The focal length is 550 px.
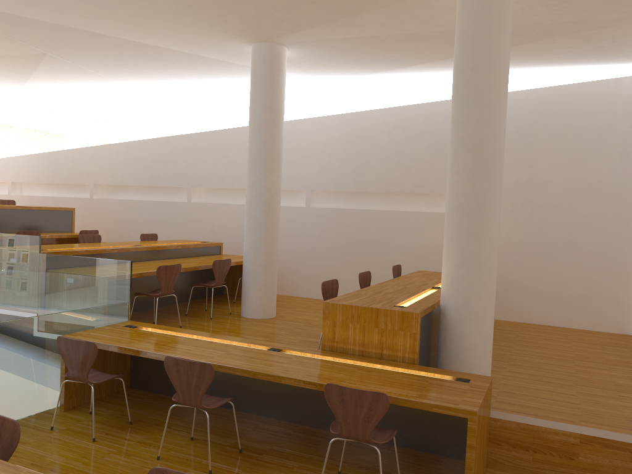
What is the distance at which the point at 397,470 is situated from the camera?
3.59 m

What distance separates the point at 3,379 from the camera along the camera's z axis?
13.1ft

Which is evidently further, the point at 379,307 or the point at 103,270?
the point at 103,270

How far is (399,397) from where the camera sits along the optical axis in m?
3.22

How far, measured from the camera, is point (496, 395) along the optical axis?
4052mm

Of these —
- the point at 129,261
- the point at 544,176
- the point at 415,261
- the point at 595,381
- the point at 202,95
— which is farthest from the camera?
the point at 202,95

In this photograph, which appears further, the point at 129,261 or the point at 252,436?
the point at 129,261

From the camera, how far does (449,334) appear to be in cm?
430

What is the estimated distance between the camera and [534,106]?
699 centimetres

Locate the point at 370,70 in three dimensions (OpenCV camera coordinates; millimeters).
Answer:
(720, -2219, 7300)

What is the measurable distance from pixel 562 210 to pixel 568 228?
0.23 metres

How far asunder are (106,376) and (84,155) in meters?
7.08

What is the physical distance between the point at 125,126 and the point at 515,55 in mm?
6762

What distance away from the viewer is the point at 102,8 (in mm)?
5838

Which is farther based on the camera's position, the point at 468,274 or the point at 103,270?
the point at 103,270

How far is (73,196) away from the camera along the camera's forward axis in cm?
1056

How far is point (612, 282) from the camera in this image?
21.9 ft

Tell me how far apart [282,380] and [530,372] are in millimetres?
2411

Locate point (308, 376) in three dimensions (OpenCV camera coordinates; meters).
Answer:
(-0.05, 0.90, 3.54)

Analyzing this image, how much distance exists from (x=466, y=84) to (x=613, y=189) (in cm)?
351

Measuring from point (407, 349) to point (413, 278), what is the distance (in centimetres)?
222

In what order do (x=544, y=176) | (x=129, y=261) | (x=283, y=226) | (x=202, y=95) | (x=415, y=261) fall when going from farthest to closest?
(x=202, y=95)
(x=283, y=226)
(x=415, y=261)
(x=544, y=176)
(x=129, y=261)

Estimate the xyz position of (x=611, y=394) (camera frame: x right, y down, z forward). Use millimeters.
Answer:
(2273, 1214, 4212)
